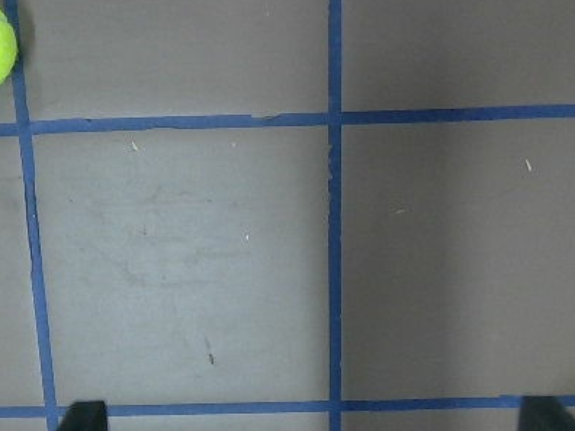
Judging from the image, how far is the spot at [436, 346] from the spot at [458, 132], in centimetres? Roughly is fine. 17 cm
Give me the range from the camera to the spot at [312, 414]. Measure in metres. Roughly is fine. 0.56 m
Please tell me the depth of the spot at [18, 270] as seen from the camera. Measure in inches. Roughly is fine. 21 in
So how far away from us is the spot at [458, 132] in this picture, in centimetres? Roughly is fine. 53 cm
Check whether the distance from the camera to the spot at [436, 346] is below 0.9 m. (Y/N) Y
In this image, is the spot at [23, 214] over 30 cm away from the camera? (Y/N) Y
